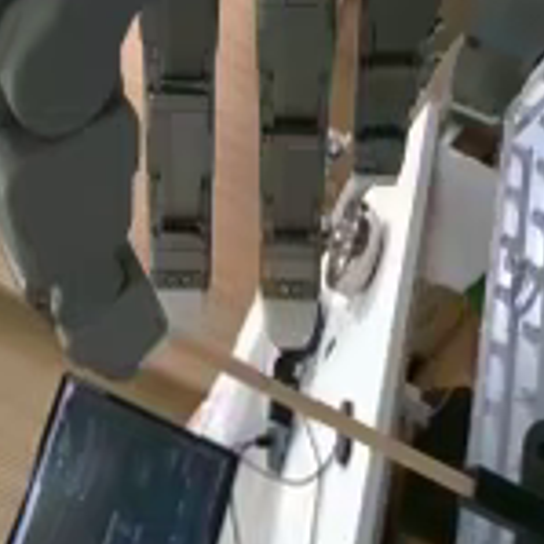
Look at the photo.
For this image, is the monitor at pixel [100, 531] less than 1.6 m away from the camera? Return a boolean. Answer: True
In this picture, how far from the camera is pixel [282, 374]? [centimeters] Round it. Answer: 98 cm.
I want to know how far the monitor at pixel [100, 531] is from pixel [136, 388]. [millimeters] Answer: 1808 mm.
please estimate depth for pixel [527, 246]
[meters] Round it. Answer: 0.27 m.
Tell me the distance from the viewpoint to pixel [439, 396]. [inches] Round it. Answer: 38 in.
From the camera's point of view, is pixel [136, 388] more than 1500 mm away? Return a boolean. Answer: True
